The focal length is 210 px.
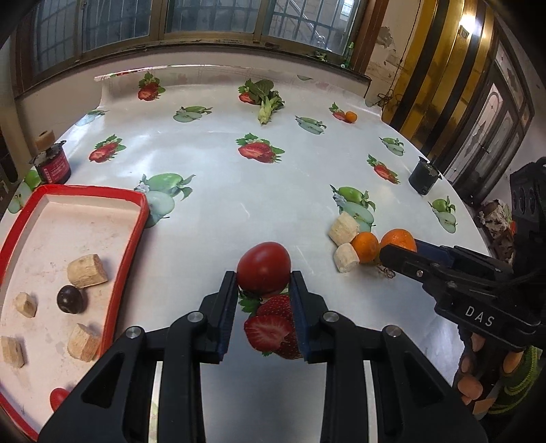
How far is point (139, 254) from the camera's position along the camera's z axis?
180 millimetres

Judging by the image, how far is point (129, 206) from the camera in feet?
0.659

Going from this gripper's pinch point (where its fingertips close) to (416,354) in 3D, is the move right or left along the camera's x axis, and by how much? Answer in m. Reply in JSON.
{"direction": "right", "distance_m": 0.053}

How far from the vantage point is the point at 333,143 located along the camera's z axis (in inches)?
15.66

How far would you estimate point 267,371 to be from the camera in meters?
0.138

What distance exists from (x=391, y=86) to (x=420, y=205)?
1.322 metres

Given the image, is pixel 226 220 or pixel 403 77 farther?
pixel 403 77

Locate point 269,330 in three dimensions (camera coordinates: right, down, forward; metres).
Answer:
(0.006, 0.091, 0.162)

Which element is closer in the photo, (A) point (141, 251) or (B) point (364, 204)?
(A) point (141, 251)

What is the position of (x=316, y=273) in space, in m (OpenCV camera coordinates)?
(0.055, 0.051, 0.204)

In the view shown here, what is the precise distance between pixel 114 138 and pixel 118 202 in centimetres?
20.2

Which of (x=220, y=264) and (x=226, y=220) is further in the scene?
(x=226, y=220)

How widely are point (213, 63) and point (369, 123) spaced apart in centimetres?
97.6

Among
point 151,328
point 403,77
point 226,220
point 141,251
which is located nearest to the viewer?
point 151,328

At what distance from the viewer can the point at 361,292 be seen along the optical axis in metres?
0.198

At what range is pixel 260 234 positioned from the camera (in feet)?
0.729

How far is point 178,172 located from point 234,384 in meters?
0.251

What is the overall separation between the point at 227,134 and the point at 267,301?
28.4 centimetres

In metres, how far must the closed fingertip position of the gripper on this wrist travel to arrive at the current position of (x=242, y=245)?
0.083

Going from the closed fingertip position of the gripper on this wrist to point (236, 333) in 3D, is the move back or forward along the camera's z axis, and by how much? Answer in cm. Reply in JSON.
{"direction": "forward", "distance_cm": 2.5}

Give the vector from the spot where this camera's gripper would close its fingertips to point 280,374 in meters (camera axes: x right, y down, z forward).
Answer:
(0.015, 0.087, 0.007)

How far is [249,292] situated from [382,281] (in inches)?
7.11

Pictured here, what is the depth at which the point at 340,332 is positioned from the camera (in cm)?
6.6

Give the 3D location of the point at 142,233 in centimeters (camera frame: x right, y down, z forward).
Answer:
(-12.5, 1.0, 19.5)

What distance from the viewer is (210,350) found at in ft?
0.209

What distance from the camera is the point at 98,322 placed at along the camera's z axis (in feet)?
0.415

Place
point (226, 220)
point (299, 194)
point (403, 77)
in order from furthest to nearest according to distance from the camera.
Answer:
1. point (403, 77)
2. point (299, 194)
3. point (226, 220)
